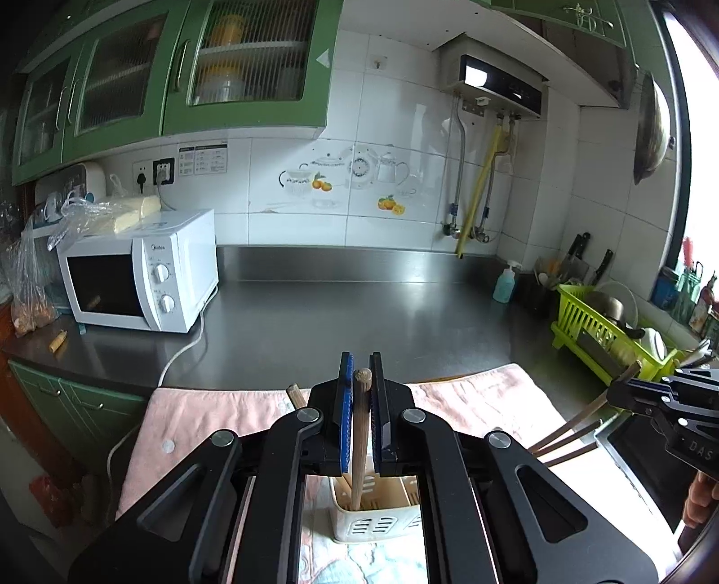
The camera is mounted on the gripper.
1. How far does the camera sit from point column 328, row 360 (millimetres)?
about 574 mm
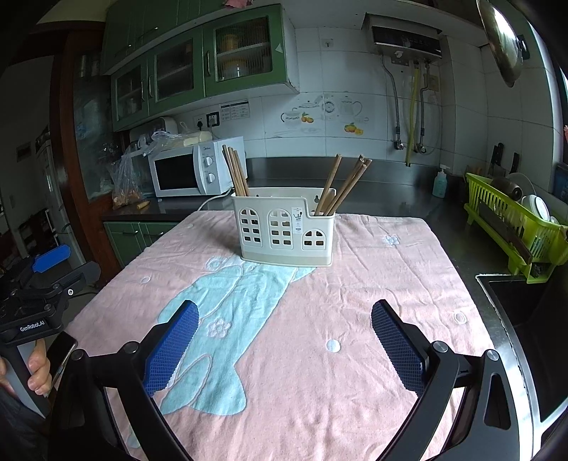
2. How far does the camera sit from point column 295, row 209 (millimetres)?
about 378 mm
